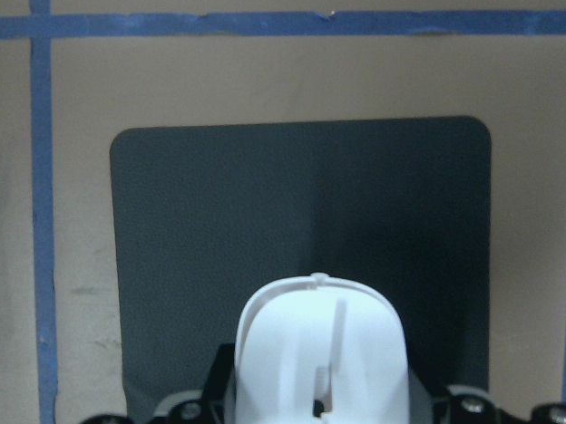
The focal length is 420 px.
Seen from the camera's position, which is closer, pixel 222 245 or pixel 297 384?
pixel 297 384

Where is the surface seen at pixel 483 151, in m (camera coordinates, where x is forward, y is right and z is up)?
(0.178, 0.085, 0.025)

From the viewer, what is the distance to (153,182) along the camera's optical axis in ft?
0.625

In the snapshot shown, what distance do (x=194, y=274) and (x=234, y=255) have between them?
0.068 ft

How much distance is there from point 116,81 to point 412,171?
0.136 metres

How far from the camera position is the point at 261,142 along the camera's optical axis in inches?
7.29

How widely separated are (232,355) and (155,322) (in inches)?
2.55

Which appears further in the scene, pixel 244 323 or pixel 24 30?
pixel 24 30

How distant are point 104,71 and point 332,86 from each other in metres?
0.102

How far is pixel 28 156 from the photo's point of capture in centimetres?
19.4

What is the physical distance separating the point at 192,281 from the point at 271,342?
0.068 metres

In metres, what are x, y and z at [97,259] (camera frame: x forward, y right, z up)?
(0.195, -0.086, -0.022)

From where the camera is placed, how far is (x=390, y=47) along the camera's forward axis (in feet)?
0.585

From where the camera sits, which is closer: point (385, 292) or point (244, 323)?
point (244, 323)

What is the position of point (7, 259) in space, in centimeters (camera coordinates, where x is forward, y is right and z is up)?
(19.9, -13.0, -2.3)

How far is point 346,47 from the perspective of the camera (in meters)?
0.180

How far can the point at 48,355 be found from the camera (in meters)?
0.201

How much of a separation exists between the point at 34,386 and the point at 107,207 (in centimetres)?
9.5

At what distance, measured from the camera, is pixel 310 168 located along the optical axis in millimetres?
184

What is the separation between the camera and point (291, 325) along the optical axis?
0.135 meters

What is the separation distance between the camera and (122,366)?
0.198m
